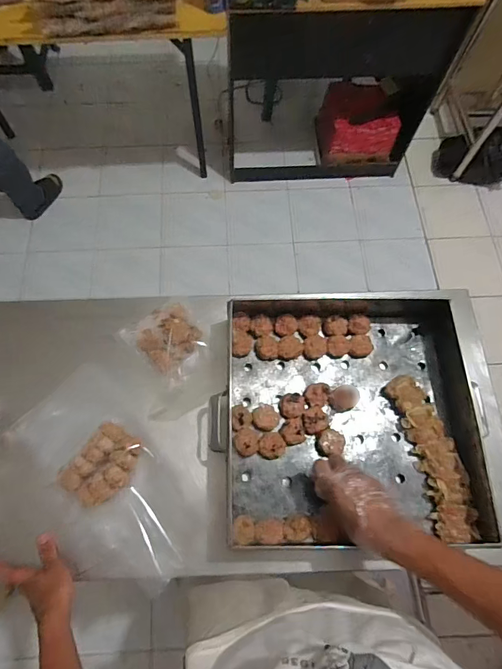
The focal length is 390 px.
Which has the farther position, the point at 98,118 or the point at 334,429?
the point at 98,118

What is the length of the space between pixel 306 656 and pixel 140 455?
14.82 inches

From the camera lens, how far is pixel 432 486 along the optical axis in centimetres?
65.5

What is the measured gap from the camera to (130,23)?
1189 mm

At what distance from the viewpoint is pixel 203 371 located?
736 millimetres

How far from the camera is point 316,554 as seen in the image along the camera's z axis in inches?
25.41

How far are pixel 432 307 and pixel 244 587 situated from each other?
60.1 cm

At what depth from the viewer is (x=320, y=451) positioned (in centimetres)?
65.8

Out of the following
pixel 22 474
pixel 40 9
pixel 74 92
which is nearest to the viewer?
pixel 22 474

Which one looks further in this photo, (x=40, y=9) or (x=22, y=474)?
(x=40, y=9)

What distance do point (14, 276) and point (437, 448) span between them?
6.371ft

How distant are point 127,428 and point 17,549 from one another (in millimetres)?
264

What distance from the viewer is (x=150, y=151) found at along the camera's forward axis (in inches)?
98.85

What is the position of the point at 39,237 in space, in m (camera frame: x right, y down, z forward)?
(-1.035, -0.471, 1.868)

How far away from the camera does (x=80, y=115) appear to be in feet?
7.73

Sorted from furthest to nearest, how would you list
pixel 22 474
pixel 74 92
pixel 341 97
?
1. pixel 74 92
2. pixel 341 97
3. pixel 22 474

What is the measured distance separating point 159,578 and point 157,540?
51mm

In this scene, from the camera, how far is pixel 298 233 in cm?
185.1

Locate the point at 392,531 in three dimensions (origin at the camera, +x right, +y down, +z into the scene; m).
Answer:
(0.179, 0.250, 0.501)

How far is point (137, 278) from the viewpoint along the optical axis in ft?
6.85

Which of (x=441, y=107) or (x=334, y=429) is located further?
(x=441, y=107)

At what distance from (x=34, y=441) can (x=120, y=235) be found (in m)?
1.54

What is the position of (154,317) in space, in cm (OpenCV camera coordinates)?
(-18.3, -3.1, 72.7)
